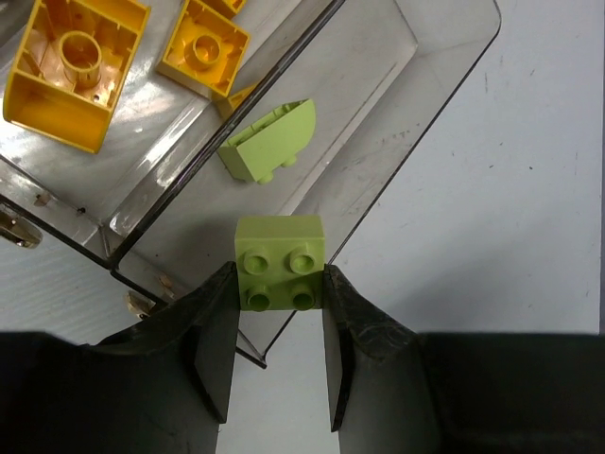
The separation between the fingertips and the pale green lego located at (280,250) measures 2.3 cm.
